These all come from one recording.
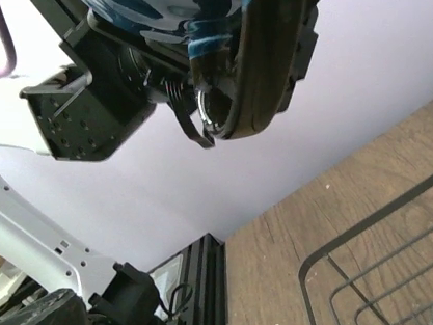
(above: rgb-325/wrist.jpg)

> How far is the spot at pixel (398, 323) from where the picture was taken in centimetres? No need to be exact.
35
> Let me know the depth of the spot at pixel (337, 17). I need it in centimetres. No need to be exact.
67
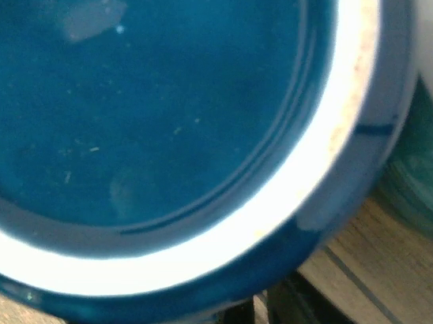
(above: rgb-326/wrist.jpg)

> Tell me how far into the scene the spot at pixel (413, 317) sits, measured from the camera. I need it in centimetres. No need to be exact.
13
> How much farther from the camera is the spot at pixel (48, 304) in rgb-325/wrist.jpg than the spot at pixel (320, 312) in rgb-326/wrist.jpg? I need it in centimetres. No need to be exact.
2
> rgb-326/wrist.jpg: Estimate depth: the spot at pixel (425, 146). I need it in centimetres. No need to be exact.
7
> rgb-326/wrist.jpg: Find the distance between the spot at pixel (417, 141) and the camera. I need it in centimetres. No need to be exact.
7
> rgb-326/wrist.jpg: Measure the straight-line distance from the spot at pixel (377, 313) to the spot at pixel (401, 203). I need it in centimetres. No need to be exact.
7
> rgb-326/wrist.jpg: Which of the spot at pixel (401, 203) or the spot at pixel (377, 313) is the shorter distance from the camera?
spot at pixel (401, 203)
